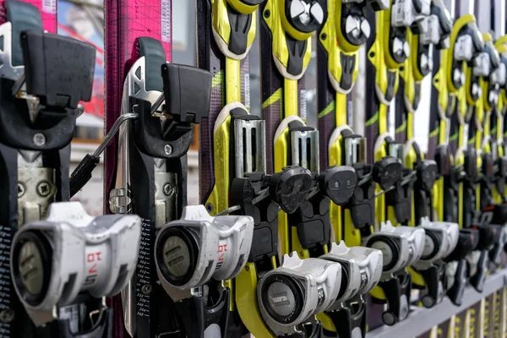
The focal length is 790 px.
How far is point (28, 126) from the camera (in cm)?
68.0
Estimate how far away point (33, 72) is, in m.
0.647
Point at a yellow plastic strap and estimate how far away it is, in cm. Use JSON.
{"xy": [232, 81], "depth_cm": 83.6}
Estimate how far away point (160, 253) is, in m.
0.738
